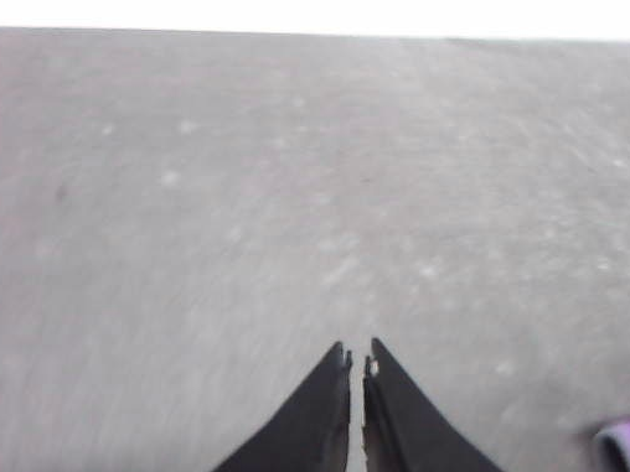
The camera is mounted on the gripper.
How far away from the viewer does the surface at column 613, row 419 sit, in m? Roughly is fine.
0.34 metres

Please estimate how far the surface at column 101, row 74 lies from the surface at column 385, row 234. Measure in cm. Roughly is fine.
33 centimetres

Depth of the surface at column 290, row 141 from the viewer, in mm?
520 millimetres

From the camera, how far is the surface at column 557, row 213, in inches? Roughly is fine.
19 inches

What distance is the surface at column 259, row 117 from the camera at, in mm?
545 millimetres

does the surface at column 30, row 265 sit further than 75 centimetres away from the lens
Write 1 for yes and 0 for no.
0

